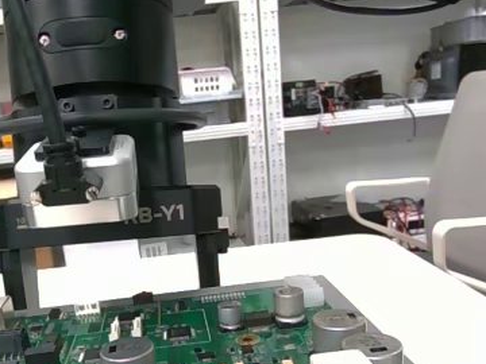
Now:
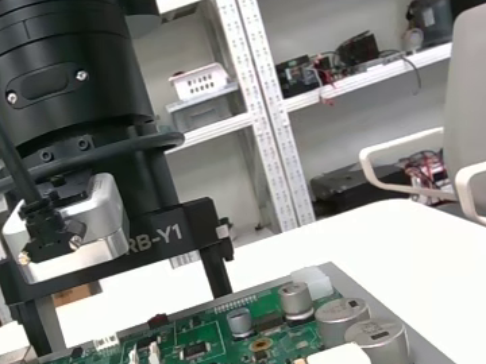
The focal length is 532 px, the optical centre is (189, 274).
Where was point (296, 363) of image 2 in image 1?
[283, 363]
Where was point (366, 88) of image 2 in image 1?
[364, 125]
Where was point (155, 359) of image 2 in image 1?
[138, 334]
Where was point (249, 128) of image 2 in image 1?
[244, 138]
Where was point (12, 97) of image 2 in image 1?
[45, 40]
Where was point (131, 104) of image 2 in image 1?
[160, 75]
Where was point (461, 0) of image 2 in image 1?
[467, 63]
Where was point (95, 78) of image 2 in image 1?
[131, 41]
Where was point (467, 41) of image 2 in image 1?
[470, 101]
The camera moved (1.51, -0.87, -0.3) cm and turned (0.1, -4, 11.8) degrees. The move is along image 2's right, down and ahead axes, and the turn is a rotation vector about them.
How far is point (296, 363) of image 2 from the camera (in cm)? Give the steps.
Same point in image 1: (283, 363)
Lens distortion: small
Without the rotation = (283, 363) rotated by (-0.1, 4, -11.8) degrees = (338, 340)
Shift in x = 338 - 296 = 42 px
Pixels from centre = 338 - 189 = 149 px
Depth = (focal length · move right - pixels from centre · move ahead) / shift = (532 · 1.51 - 149 · (-0.3)) / 42 = (803.32 - (-44.7)) / 42 = 848.02 / 42 = 20.2 cm
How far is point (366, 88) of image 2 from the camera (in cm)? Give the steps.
Same point in image 1: (364, 125)
Lens distortion: small
Without the rotation = (364, 125) rotated by (-0.1, 4, -11.8) degrees = (370, 85)
Shift in x = 370 - 366 = 4 px, too small to triangulate
Estimated depth ≈ 274.2 cm
